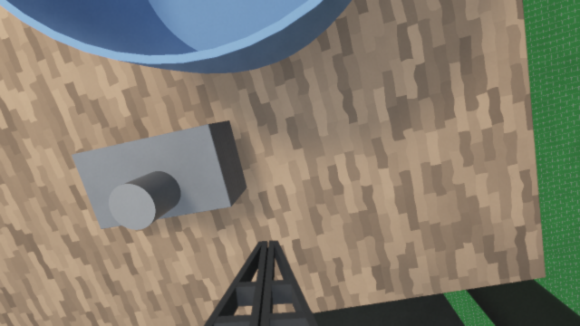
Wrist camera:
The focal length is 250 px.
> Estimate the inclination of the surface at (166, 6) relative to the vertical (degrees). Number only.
90
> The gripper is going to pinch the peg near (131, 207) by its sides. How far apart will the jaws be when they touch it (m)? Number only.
0.036
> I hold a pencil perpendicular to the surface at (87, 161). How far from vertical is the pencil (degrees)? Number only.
0
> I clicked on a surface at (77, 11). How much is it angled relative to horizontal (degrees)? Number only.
85
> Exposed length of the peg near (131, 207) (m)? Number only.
0.037
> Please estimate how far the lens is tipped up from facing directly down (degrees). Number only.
14
